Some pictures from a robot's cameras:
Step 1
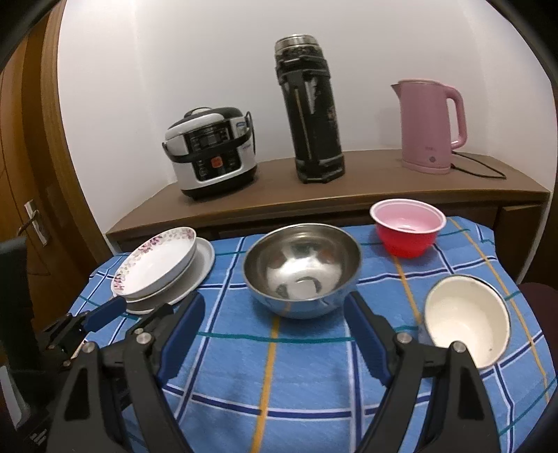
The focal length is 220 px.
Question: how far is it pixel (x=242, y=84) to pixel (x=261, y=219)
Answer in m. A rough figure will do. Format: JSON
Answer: {"answer_m": 0.53}

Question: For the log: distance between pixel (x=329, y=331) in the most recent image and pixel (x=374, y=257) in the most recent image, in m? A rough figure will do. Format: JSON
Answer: {"answer_m": 0.13}

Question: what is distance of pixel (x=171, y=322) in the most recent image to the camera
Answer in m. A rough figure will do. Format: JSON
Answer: {"answer_m": 0.08}

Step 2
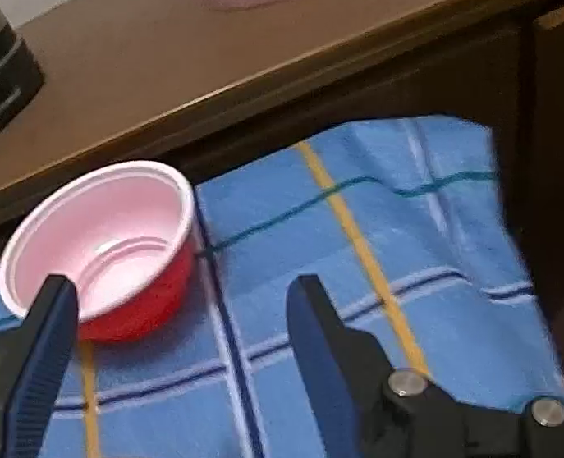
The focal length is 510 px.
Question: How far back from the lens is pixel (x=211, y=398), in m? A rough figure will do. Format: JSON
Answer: {"answer_m": 0.23}

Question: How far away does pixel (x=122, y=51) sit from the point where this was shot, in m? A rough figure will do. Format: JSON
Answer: {"answer_m": 0.41}

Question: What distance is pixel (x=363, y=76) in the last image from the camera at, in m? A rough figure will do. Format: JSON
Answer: {"answer_m": 0.34}

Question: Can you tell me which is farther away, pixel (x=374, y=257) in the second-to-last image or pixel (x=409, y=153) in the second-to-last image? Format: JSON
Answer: {"answer": "pixel (x=409, y=153) in the second-to-last image"}

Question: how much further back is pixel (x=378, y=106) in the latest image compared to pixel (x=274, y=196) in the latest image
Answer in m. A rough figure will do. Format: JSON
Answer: {"answer_m": 0.05}

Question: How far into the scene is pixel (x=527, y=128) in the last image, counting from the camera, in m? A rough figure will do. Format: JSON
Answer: {"answer_m": 0.43}

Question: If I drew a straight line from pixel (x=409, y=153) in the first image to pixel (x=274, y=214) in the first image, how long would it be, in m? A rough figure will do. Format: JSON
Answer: {"answer_m": 0.37}

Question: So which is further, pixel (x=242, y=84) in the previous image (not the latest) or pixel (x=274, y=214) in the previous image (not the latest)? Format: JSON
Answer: {"answer": "pixel (x=242, y=84) in the previous image (not the latest)"}

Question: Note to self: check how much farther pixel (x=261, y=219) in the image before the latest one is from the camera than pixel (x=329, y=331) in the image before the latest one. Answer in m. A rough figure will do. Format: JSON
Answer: {"answer_m": 0.20}

